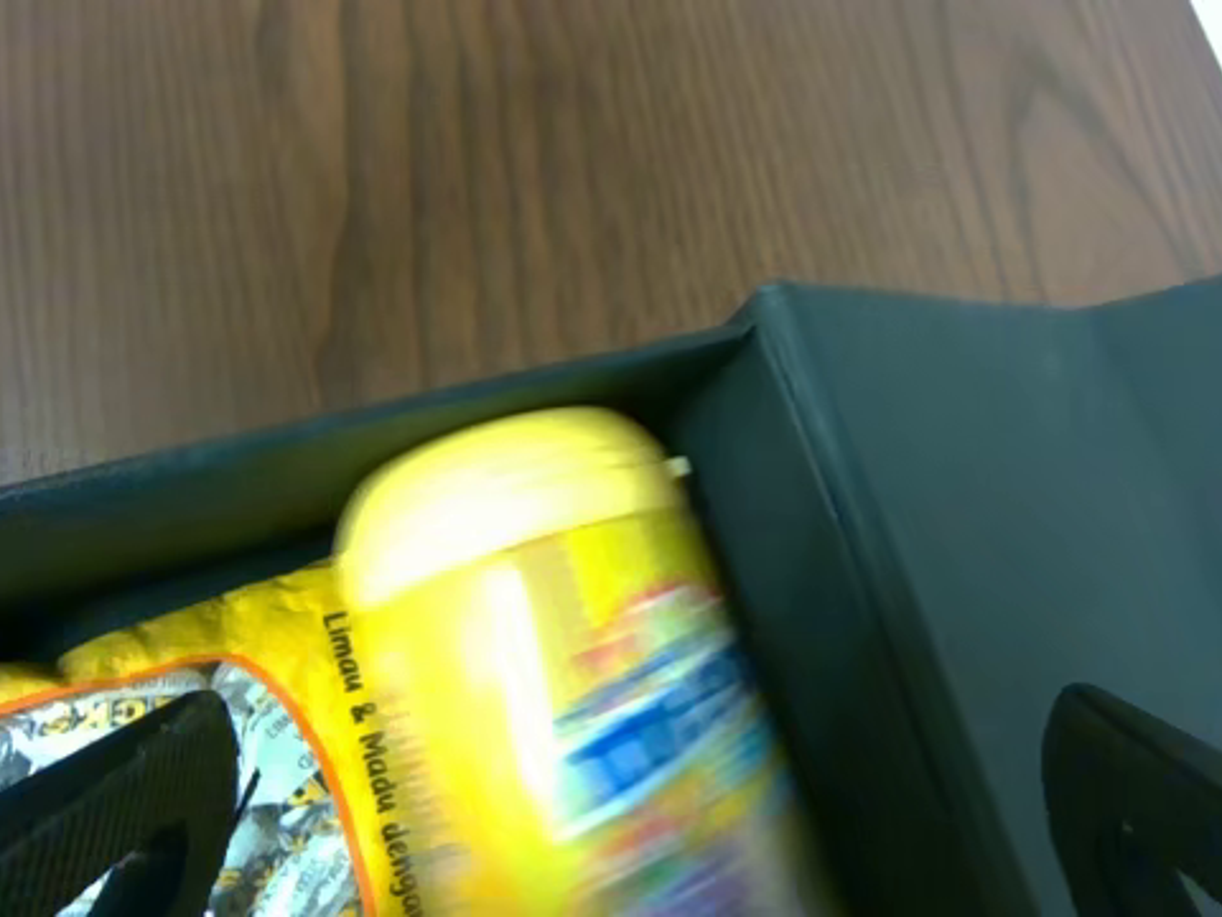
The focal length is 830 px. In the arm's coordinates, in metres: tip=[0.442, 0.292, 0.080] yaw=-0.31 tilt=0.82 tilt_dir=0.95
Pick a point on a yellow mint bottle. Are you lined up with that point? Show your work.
Yellow mint bottle: at (568, 790)
Going straight down, the gripper lands at: (582, 755)
Gap right in the image: about -0.002 m
Gap up in the image: about -0.005 m
Image right, in the arm's axes = (cos(yaw), sin(yaw)) = (cos(-0.31), sin(-0.31)) = (0.952, -0.305)
Image up, in the arm's axes = (-sin(yaw), cos(yaw)) = (0.305, 0.952)
Move = gap right * image right + gap up * image up = -0.002 * (0.952, -0.305) + (-0.005) * (0.305, 0.952) = (-0.003, -0.004) m
New position = tip + move = (0.442, 0.292) + (-0.003, -0.004) = (0.439, 0.288) m
Length of the move = sqrt((-0.003)^2 + (-0.004)^2) = 0.005 m
Lined up (within 0.02 m)? 0.005 < 0.02, so yes
